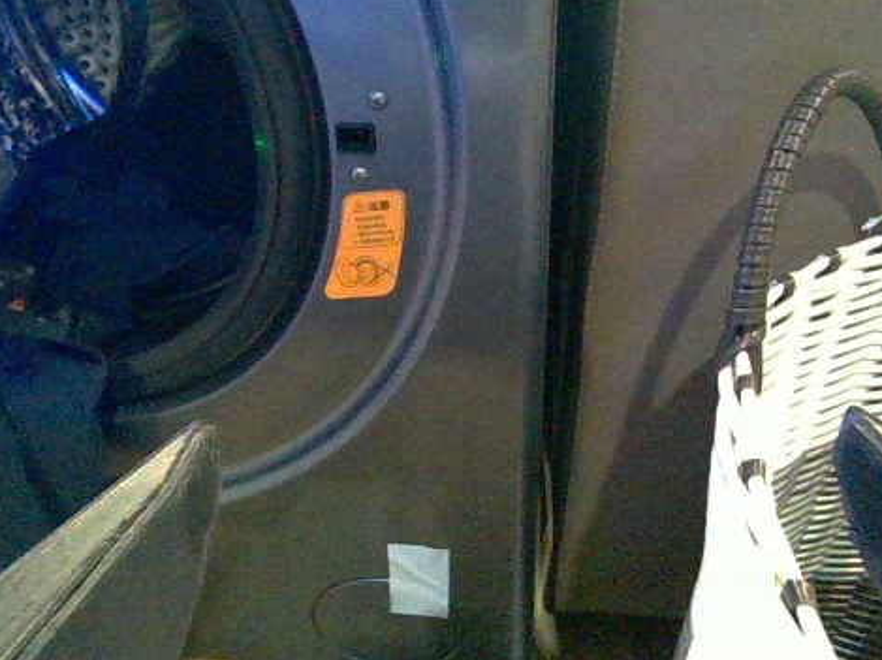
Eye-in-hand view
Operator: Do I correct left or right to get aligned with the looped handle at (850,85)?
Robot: right
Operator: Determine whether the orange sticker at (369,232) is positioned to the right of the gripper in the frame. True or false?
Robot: false
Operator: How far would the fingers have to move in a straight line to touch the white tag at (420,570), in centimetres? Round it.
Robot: 44cm
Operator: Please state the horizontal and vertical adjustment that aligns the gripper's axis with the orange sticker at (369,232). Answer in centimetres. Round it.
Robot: 5cm left, then 10cm down
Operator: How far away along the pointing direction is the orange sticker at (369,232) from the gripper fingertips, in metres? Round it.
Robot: 0.25m
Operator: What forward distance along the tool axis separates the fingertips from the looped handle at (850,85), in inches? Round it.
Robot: 8in
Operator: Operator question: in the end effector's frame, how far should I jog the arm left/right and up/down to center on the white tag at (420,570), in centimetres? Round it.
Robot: 3cm left, then 36cm down
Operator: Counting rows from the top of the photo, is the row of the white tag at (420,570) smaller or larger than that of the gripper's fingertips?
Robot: larger
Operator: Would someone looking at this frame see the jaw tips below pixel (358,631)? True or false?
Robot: false
